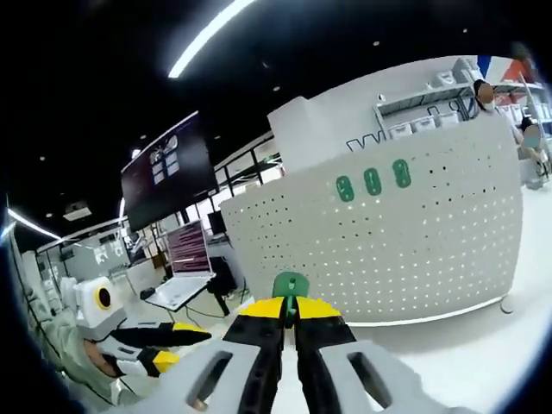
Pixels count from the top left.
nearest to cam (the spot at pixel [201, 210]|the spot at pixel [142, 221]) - the spot at pixel [142, 221]
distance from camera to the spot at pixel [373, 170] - 0.27 meters
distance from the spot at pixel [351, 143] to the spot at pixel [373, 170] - 2.57 meters
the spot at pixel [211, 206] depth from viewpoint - 5.35 meters
